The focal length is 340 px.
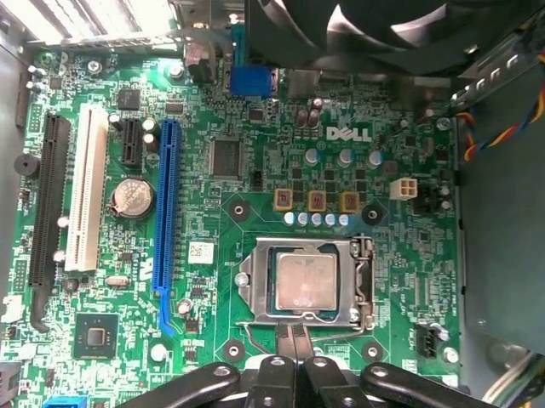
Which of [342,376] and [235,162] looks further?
[235,162]

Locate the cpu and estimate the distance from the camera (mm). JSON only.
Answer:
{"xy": [305, 281], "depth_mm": 178}

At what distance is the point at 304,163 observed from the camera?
0.627 ft

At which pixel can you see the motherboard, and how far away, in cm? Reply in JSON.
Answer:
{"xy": [205, 110], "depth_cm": 19.2}

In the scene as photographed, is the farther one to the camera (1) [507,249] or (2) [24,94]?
(2) [24,94]

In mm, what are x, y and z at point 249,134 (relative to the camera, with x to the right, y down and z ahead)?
(-13, -42, 192)

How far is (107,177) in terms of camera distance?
0.184 meters

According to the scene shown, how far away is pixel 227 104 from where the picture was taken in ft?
0.633

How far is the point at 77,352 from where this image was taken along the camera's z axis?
0.563 feet

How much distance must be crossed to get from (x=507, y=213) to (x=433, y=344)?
0.077 meters

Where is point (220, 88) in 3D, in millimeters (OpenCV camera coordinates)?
(-30, -69, 194)

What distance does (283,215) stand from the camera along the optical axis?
0.188 meters

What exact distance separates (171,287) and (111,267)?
3.4cm

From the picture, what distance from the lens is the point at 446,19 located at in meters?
0.128

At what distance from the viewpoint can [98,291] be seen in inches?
6.95

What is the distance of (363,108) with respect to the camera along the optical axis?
0.197 meters

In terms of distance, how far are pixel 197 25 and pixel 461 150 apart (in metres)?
0.164

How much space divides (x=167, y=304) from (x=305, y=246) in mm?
76

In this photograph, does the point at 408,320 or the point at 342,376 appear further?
the point at 408,320
